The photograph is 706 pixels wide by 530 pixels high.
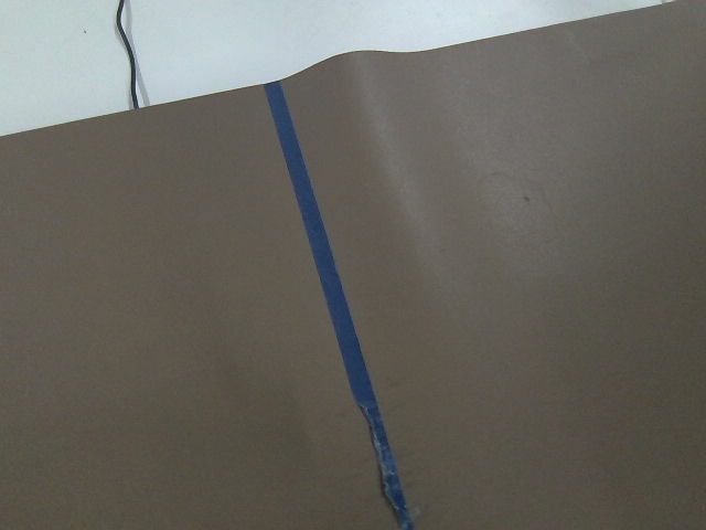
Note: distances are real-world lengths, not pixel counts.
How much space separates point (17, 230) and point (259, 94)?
15.1 cm

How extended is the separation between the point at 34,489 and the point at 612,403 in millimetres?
272

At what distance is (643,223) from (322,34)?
11.63 inches

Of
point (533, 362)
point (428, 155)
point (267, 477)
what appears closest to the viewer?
point (267, 477)

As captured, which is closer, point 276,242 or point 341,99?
point 276,242

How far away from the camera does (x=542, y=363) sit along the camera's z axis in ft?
0.85

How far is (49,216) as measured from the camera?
271mm

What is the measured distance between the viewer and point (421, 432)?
24.3 cm

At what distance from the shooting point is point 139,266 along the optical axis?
0.26 metres

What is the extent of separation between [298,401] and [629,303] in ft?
0.59

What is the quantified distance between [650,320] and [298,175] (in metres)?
0.20

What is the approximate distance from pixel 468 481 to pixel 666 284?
0.15m

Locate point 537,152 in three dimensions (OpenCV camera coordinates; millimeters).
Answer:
(109, -68, 304)

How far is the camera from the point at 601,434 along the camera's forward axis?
0.25 m

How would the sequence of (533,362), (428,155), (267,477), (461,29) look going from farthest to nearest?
(461,29) → (428,155) → (533,362) → (267,477)

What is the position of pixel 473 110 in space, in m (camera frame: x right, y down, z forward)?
(0.073, -0.096, 0.313)

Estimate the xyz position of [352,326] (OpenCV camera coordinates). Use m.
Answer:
(-0.001, 0.029, 0.260)

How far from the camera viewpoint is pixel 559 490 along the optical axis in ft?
0.78

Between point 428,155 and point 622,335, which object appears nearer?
point 622,335

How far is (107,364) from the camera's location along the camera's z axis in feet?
0.81

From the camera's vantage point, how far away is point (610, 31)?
0.34 meters

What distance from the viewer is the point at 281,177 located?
0.29m
